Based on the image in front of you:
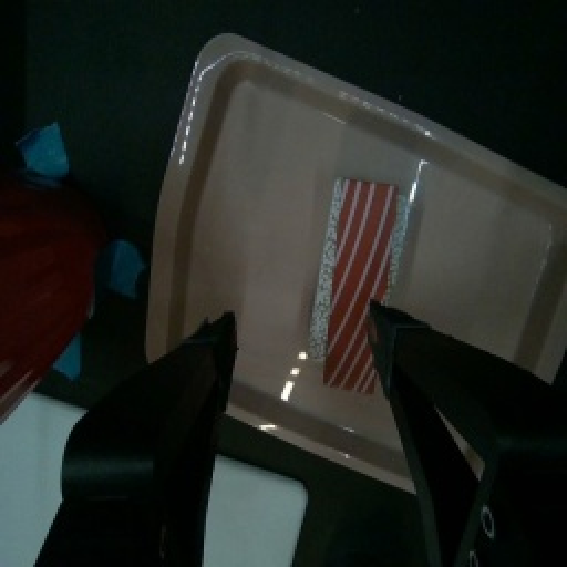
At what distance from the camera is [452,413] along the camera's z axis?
3.36 inches

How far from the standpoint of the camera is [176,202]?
202mm

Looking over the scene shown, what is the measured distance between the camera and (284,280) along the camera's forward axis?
0.22 meters

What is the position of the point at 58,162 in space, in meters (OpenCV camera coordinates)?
(-0.140, -0.057, 0.214)

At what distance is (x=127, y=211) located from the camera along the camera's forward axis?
0.719 feet

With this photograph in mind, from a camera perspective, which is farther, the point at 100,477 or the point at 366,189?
the point at 366,189

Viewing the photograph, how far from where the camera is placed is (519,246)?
7.82 inches

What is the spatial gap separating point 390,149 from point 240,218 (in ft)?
0.30

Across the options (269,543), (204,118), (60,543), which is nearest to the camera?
(60,543)

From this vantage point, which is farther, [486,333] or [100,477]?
[486,333]

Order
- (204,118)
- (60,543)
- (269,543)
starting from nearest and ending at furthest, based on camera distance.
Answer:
(60,543) < (204,118) < (269,543)

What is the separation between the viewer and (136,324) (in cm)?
23.3

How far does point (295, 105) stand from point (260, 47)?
0.03 meters

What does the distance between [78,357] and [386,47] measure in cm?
24.2

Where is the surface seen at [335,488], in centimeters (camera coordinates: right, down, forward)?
(3.6, 10.6, 24.0)

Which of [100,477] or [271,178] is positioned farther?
[271,178]

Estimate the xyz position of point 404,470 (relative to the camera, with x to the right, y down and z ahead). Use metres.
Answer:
(0.079, 0.091, 0.225)

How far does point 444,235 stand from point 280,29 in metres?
0.13

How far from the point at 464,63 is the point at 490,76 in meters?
0.01

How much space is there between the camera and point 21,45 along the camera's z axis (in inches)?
8.18

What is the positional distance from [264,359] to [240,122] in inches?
4.37

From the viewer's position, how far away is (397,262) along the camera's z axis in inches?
8.12

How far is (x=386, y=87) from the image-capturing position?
0.19 meters
